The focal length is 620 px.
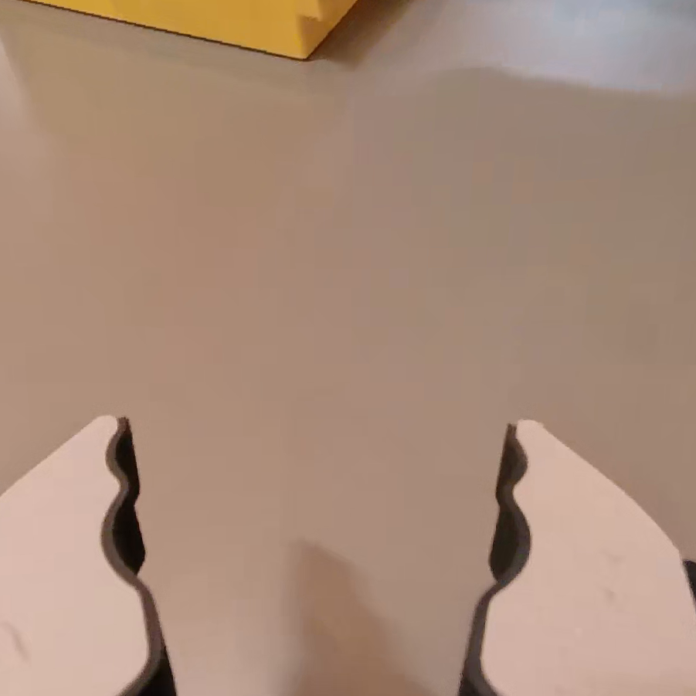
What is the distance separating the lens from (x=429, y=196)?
302mm

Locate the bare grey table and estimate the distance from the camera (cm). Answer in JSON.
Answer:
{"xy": [303, 226], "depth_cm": 29.9}

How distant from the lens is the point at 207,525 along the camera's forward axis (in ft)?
0.694

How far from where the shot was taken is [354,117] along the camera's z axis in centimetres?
34.2

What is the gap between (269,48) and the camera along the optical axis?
0.378 meters

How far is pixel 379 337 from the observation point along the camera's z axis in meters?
0.256

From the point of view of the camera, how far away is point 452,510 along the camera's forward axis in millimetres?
206

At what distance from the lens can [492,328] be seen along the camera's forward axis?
0.252 metres

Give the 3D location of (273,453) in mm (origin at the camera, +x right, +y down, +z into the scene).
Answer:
(-28, 42, 227)

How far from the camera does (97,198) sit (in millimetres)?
327
